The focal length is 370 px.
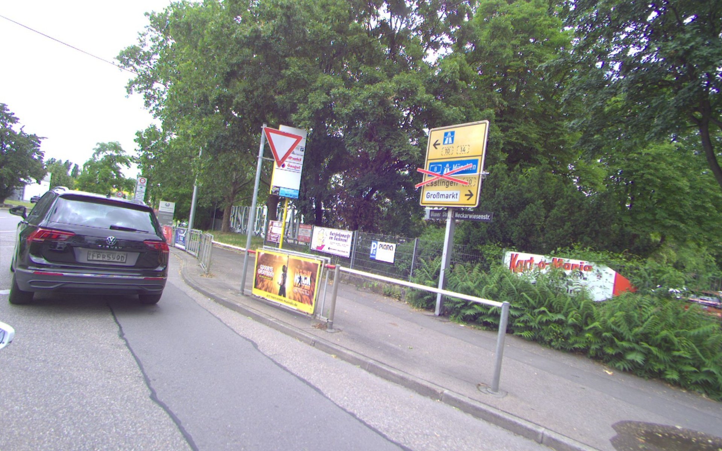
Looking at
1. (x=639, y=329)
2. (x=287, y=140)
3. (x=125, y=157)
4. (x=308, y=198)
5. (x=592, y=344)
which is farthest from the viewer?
(x=125, y=157)

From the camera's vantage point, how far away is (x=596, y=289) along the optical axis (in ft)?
21.2

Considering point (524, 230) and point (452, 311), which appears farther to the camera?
point (452, 311)

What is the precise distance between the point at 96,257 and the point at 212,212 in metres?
47.0

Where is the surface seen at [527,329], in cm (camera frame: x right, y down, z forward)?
(304, 167, 684)

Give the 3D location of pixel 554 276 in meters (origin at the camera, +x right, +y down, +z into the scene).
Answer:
(3.49, 0.72, 6.75)

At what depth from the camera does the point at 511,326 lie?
280 inches

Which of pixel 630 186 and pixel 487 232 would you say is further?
pixel 630 186

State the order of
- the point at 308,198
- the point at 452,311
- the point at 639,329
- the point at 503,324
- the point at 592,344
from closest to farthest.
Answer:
the point at 639,329, the point at 592,344, the point at 503,324, the point at 452,311, the point at 308,198

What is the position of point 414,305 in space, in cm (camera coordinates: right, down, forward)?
(127, 164, 902)

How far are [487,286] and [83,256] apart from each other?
6.82m

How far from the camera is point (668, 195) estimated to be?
87.8 ft

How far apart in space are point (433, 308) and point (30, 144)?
190ft

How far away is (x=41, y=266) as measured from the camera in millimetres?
4547

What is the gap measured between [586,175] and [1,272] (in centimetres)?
2067

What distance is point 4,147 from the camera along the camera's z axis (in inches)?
1871

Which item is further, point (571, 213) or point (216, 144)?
point (216, 144)

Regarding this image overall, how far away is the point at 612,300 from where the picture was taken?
6.20 m

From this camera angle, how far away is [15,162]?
45.2 meters

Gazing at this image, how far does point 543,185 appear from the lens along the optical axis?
902 cm

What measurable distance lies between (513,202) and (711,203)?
25921mm

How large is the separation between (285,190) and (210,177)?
6619mm

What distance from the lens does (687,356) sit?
5.10m
